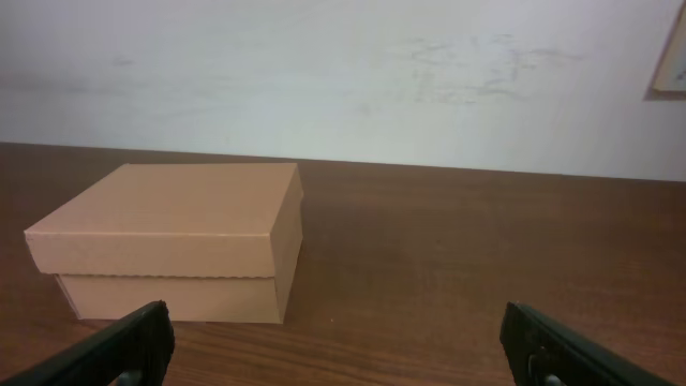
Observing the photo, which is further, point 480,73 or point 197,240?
point 480,73

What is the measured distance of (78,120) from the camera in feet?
2.36

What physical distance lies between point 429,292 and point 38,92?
33.39 inches

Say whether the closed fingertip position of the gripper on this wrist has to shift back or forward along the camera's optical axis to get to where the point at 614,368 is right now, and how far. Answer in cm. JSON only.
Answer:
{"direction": "back", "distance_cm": 3.4}

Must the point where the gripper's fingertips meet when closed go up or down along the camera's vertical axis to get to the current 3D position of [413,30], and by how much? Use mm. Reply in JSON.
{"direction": "up", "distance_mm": 278}

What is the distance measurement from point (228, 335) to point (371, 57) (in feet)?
1.46

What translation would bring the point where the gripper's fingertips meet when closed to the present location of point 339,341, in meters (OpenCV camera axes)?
(0.000, 0.092, 0.200)

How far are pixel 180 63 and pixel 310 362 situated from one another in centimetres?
56.3

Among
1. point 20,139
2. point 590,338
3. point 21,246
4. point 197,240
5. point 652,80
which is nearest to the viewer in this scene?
point 197,240

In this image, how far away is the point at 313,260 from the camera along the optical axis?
0.39 m

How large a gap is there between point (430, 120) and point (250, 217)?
0.40 m

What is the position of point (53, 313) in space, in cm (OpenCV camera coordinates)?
(-27.1, 11.5, 32.6)

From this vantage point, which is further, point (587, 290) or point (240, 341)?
point (587, 290)

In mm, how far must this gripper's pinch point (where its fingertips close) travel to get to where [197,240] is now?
201

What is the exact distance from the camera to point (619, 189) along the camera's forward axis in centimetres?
53.1

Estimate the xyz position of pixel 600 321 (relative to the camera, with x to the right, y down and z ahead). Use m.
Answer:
(0.234, 0.116, 0.309)

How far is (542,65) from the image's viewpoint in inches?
20.10

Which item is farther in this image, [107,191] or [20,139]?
[20,139]

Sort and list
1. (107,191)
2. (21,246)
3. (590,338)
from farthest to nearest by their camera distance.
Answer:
(21,246) → (107,191) → (590,338)

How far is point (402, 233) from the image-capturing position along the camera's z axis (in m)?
0.43

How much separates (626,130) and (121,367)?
681 mm

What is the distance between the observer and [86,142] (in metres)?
0.74

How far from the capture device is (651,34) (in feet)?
1.54

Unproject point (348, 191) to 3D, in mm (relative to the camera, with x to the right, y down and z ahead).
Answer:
(14, -1, 535)

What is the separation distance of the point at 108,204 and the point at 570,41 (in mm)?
608

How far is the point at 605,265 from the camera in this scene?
0.38m

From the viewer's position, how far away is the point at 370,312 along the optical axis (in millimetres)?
321
